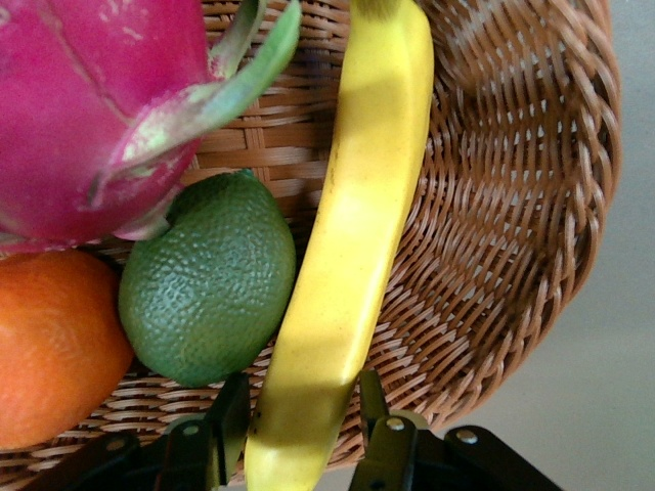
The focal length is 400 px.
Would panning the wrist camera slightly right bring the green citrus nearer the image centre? no
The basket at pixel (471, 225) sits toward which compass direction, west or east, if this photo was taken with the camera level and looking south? west
